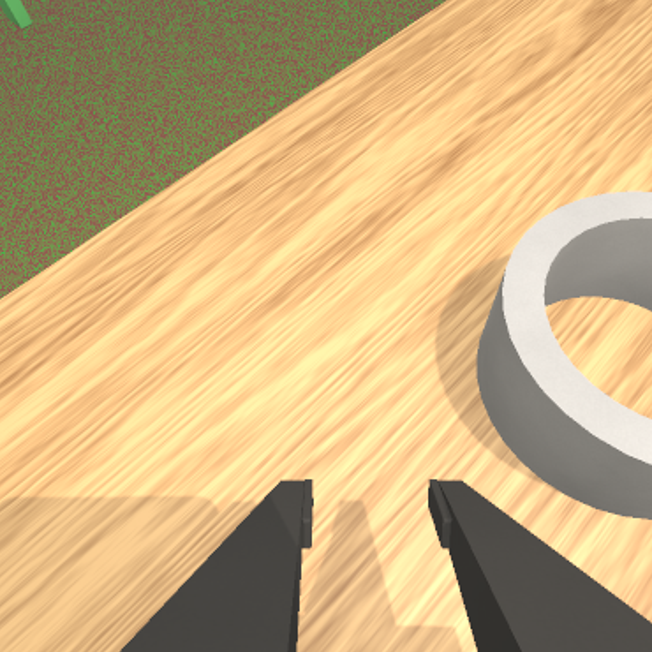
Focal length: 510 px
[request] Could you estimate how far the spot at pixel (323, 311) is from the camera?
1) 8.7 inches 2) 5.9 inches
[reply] 1) 8.7 inches
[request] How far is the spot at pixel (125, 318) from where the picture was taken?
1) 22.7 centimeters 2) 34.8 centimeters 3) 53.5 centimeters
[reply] 1) 22.7 centimeters
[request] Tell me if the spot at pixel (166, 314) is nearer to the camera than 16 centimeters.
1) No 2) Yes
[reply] 1) No
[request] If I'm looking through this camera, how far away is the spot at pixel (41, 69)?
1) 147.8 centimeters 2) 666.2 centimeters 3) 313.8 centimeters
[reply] 1) 147.8 centimeters
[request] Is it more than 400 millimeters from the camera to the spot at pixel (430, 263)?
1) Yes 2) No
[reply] 2) No
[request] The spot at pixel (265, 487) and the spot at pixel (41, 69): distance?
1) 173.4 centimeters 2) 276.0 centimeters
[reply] 1) 173.4 centimeters
